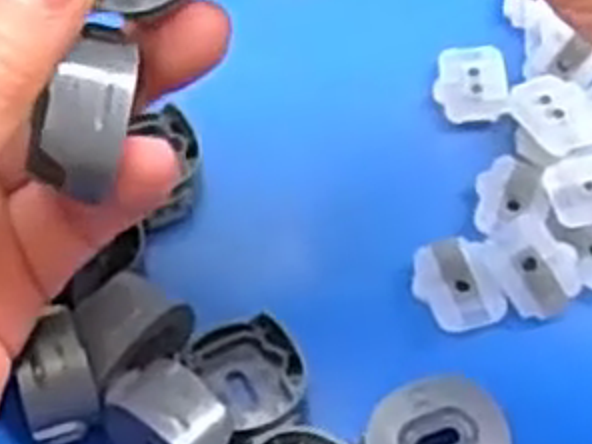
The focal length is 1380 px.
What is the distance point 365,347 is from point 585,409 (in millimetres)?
49

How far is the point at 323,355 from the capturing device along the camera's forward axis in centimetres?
30.4

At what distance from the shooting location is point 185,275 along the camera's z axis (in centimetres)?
31.5

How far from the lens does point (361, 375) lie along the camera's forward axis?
0.986 ft

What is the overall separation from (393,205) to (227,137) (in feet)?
0.144

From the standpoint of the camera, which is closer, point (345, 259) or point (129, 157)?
point (129, 157)

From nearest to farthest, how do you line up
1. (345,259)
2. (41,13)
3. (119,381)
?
(41,13), (119,381), (345,259)

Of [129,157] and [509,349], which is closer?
[129,157]

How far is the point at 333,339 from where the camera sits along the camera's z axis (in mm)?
306

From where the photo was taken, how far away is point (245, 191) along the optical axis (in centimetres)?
32.7

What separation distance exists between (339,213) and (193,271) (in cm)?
3.7

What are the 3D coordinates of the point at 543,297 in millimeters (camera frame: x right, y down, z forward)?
(55, 17, 304)

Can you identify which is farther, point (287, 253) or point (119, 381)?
point (287, 253)

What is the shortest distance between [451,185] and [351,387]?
0.187ft

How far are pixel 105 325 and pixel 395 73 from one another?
0.107 m

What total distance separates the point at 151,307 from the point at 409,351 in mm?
60

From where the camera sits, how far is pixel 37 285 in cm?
25.5

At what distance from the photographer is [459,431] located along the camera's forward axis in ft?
0.916

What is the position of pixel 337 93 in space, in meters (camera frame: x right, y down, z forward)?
(0.010, -0.032, 0.340)

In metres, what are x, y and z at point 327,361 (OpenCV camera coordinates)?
(0.007, 0.030, 0.303)

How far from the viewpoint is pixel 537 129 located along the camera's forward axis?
12.86 inches

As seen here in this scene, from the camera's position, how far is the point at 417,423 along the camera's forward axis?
0.280 metres

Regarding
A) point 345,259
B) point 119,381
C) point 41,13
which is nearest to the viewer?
point 41,13
